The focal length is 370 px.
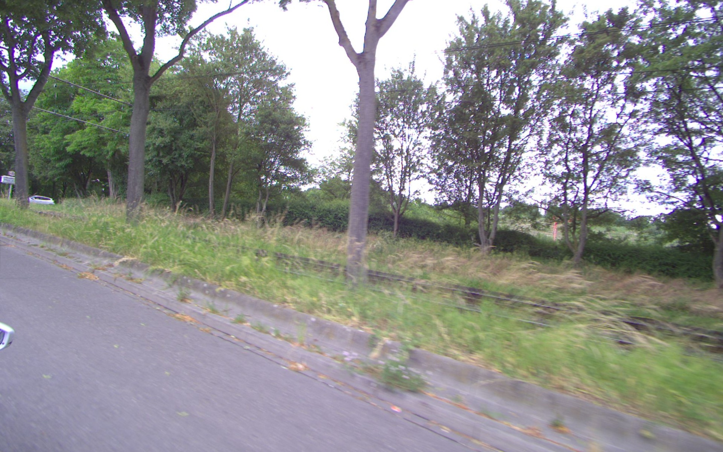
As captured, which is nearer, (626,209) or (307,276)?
(307,276)

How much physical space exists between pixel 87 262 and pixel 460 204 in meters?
16.2

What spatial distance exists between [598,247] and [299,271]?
1641cm

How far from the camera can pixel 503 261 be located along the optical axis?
16.7 m

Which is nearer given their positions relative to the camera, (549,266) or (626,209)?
(549,266)

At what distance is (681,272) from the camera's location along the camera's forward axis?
51.8ft

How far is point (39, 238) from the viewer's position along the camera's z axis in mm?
10741

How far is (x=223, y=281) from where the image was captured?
255 inches

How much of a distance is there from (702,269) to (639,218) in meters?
3.43

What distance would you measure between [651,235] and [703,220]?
101 inches

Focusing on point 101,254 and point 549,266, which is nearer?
point 101,254

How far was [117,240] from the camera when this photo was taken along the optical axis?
349 inches

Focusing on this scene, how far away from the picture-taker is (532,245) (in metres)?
19.5

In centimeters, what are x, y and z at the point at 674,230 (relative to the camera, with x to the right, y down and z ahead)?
(1590, -26, 1896)

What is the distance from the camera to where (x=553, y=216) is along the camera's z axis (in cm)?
1831

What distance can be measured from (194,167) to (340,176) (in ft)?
38.3

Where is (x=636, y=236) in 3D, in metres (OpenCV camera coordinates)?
(14.69, 0.04, 19.94)

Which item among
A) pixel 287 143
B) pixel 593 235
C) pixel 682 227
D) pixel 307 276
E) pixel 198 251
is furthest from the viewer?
pixel 287 143

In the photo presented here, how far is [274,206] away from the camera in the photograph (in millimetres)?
27320

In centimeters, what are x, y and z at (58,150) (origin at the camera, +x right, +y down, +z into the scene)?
(-2975, -809, 3624)

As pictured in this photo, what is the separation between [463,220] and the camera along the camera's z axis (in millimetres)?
23942

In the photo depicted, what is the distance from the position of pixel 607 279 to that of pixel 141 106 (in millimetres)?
18230

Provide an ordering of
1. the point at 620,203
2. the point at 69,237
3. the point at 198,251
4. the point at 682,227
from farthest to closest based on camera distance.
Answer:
1. the point at 620,203
2. the point at 682,227
3. the point at 69,237
4. the point at 198,251
